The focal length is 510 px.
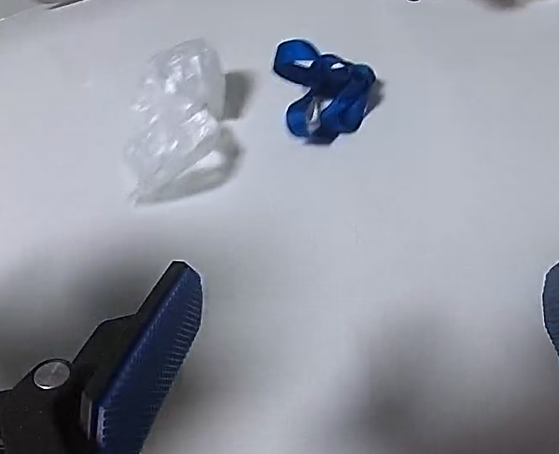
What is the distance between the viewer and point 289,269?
0.267m

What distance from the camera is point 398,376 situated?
22.3cm

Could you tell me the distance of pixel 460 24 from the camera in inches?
14.91

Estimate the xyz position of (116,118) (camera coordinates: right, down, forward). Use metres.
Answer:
(-0.125, -0.078, 0.370)

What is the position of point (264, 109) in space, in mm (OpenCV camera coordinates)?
(-11, -80, 348)

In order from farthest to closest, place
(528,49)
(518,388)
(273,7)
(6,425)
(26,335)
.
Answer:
(273,7) > (528,49) > (26,335) > (518,388) > (6,425)

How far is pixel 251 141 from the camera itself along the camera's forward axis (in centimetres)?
33.0

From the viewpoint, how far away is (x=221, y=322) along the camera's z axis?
255mm

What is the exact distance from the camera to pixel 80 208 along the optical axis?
1.045ft

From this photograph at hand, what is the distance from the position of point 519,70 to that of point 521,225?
145mm

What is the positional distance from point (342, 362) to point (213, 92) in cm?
19.1

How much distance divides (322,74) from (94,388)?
256 millimetres

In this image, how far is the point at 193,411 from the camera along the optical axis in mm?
229

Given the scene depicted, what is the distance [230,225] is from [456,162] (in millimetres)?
138

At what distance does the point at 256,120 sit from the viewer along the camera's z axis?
1.123 ft

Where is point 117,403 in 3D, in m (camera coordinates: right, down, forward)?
(-0.028, 0.030, 0.081)

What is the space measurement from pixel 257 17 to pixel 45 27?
0.257m

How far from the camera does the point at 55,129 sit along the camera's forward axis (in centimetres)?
37.5

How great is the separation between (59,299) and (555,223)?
0.928 ft

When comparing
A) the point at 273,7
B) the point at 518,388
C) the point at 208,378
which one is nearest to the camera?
the point at 518,388

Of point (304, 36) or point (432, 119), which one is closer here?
point (432, 119)

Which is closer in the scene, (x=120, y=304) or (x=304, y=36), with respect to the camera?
(x=120, y=304)
